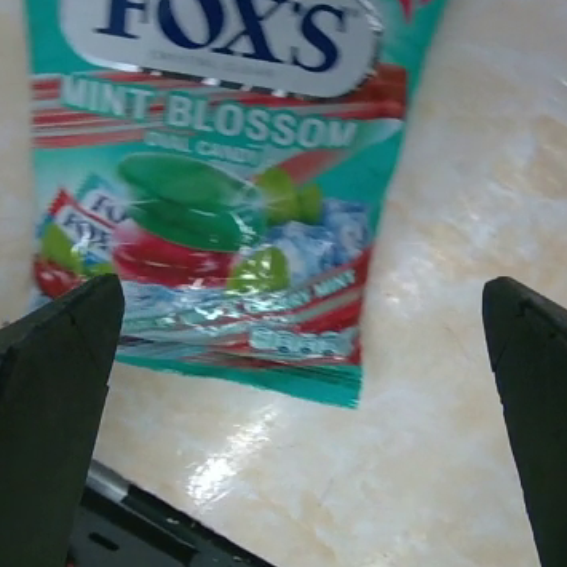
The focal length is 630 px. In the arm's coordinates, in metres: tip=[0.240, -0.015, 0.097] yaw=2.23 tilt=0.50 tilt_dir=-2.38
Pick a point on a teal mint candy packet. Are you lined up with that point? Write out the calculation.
Teal mint candy packet: pixel (229, 37)
Spot straight below the gripper: (315, 201)
Offset right in the picture ≈ -0.026 m
Offset up in the picture ≈ 0.053 m
Picture right, in the arm's axes = (cos(yaw), sin(yaw)) = (cos(2.23), sin(2.23)) = (-0.612, 0.790)
Picture up, in the arm's axes = (-sin(yaw), cos(yaw)) = (-0.790, -0.612)
Move = offset right × picture right + offset up × picture up = -0.026 × (-0.612, 0.790) + 0.053 × (-0.790, -0.612) = (-0.026, -0.053) m
Target = tip + move = (0.240, -0.015) + (-0.026, -0.053) = (0.214, -0.068) m
Distance to move = √((-0.026)² + (-0.053)²) = 0.059 m
Lined up (within 0.02 m)? 0.059 ≥ 0.02, so no
